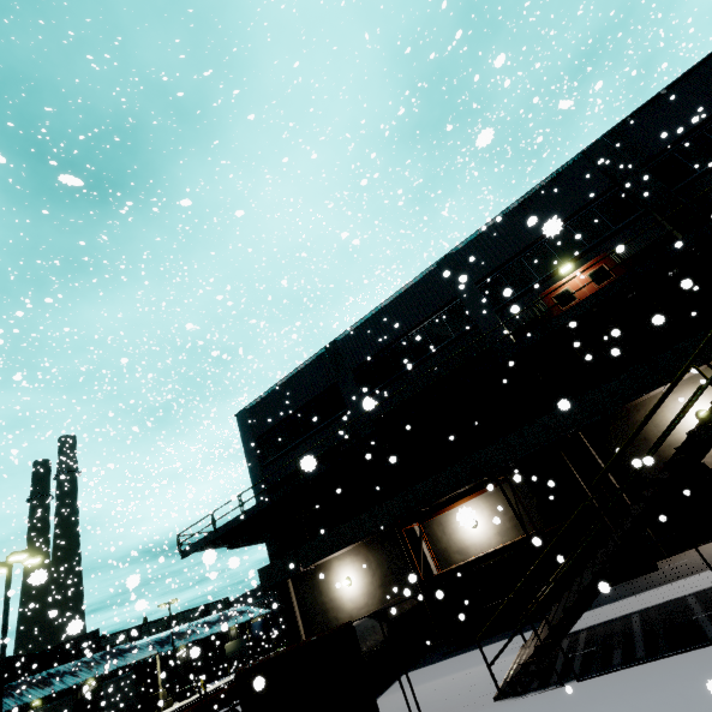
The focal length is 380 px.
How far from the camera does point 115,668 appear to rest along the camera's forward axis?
41972 mm

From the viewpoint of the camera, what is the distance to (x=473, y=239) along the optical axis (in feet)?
63.8

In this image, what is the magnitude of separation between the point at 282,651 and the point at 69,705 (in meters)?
35.6

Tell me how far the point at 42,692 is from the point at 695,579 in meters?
54.8

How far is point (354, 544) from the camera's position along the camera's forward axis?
703 inches

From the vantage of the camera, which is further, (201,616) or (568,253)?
(201,616)

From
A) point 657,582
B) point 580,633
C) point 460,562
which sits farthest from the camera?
point 460,562

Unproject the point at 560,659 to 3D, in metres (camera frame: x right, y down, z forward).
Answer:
(4.47, 6.64, 8.32)

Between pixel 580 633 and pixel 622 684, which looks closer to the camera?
pixel 622 684

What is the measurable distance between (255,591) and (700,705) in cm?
7957

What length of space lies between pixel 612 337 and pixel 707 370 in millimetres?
3039

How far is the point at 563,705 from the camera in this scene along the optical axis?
6.06 meters

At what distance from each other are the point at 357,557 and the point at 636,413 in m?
13.6

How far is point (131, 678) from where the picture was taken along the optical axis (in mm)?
34840

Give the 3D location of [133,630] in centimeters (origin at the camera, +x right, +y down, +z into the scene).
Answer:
(-730, 905, 1277)

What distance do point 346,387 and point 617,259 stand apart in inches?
544

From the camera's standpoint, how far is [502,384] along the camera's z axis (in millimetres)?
16619

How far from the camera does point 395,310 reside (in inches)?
825

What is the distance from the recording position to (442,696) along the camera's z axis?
931 cm

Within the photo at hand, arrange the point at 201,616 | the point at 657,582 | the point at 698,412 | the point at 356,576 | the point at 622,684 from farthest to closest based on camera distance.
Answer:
the point at 201,616 → the point at 356,576 → the point at 698,412 → the point at 657,582 → the point at 622,684

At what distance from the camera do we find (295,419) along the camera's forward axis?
23080mm

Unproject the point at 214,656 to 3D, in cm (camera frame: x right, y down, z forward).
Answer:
(-1933, 4104, 5288)

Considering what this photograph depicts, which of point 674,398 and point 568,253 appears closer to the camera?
point 674,398
